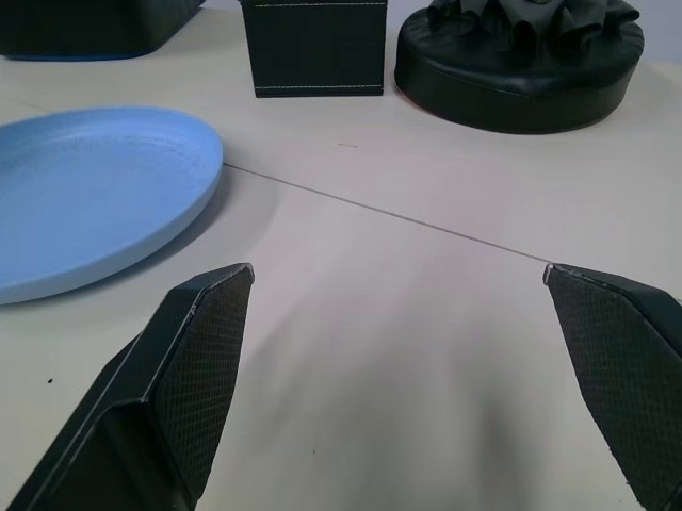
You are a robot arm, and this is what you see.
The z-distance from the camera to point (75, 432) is 54 millimetres.
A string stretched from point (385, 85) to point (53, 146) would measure 276 millimetres.
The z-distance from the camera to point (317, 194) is 262 millimetres.
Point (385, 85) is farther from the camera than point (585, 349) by 303 millimetres.
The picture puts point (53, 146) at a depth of 300 millimetres.
